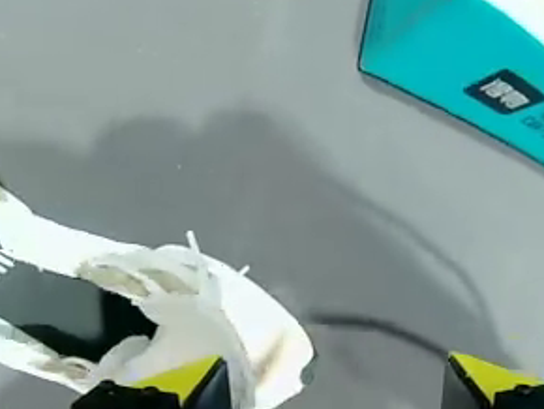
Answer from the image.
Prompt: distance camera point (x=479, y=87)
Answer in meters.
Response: Approximately 0.28 m.

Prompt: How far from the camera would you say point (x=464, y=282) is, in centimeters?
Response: 33 cm.

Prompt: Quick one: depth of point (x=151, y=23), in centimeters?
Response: That's 28 cm.

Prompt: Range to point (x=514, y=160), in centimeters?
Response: The depth is 36 cm.

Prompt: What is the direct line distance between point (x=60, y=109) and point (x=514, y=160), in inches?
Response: They're about 17 in apart.

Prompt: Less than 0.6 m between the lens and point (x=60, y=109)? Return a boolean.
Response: true

